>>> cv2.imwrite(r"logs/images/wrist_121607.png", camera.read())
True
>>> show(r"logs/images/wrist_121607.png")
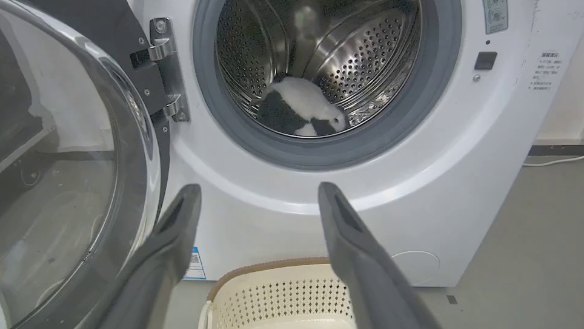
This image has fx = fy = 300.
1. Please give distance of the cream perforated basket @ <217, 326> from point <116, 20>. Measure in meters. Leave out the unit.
0.462
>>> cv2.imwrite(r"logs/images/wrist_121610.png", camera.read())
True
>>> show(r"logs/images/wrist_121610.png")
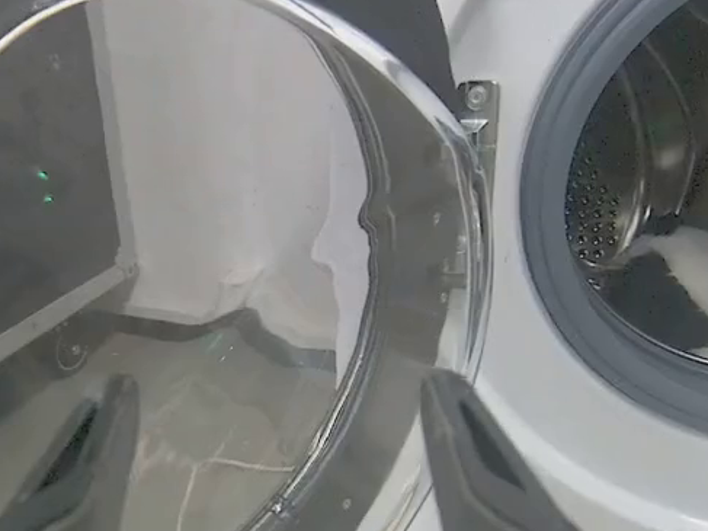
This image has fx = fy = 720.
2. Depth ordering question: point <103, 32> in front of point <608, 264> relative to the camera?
Yep
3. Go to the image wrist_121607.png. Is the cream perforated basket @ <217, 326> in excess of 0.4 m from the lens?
Yep
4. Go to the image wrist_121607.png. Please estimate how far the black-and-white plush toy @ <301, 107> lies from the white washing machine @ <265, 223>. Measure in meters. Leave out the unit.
0.258
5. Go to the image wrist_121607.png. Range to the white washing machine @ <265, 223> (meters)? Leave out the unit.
0.522
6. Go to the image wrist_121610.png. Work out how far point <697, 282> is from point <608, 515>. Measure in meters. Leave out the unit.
0.249
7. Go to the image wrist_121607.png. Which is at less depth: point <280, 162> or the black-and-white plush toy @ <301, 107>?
point <280, 162>
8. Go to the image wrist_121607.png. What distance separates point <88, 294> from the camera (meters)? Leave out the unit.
0.281
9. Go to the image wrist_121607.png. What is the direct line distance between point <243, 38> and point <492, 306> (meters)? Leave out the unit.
0.803
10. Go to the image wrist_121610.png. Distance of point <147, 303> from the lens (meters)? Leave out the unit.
0.281
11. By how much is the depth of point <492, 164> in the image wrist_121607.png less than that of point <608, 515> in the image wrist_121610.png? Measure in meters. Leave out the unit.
0.076
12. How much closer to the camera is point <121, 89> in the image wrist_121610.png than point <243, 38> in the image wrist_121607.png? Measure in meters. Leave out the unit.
0.453
